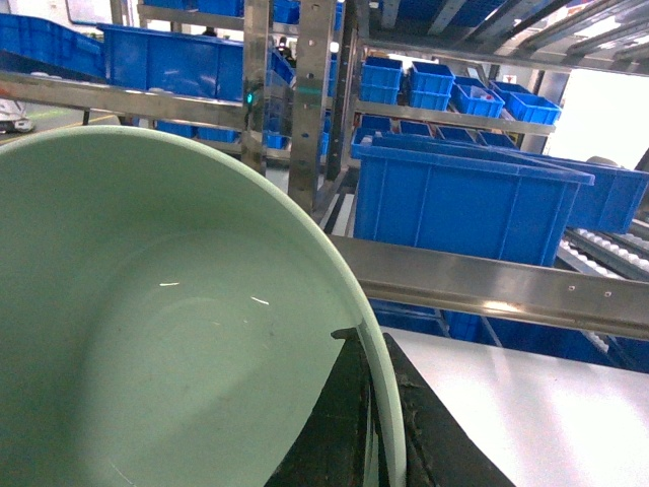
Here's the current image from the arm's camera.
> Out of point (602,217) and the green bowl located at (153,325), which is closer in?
the green bowl located at (153,325)
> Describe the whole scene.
A large, smooth, pale green object that looks like a bowl fills the lower left, with dark gripper fingers at its rim. Beyond it is a white work surface. Metal framing and conveyor-like rollers holding many blue plastic bins fill the background.
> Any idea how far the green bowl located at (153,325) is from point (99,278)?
approximately 0.8 inches
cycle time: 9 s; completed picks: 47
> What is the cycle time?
The cycle time is 9 s.
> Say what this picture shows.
A pale green round object is held close to the camera by a black gripper, above a white surface with metal racks and blue bins behind it.
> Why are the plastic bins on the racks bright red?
The plastic bins on the racks are blue, not red.
